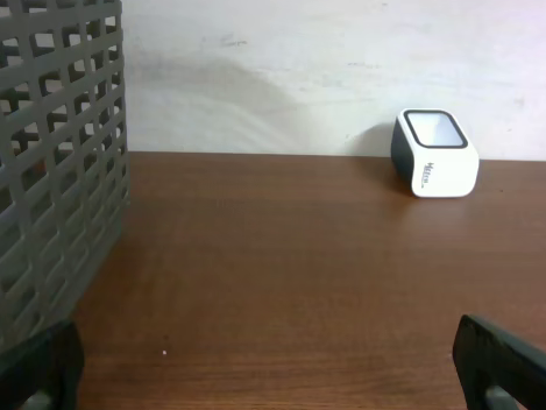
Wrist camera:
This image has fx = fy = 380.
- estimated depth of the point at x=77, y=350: 9.4 centimeters.
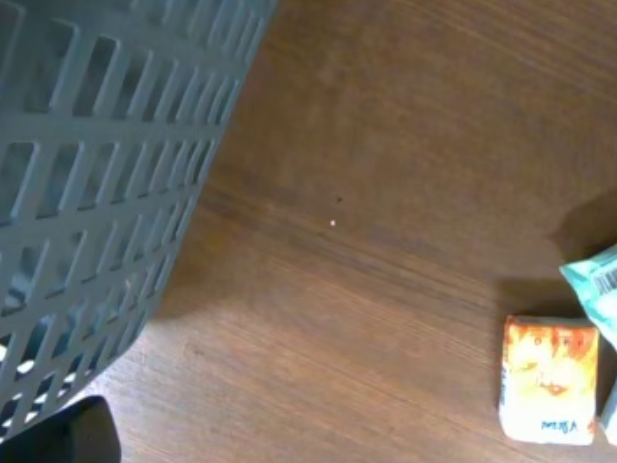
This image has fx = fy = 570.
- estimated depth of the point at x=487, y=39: 34.0 centimeters.
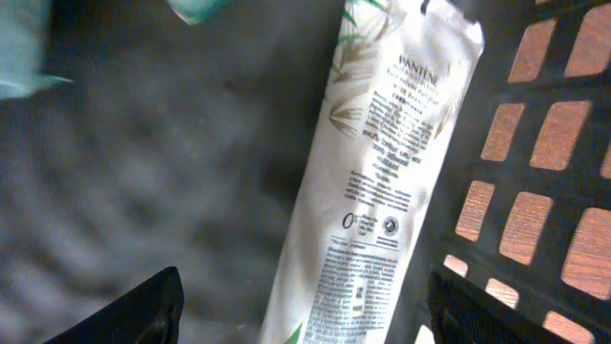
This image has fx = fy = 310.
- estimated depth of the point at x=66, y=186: 12.1 centimeters.
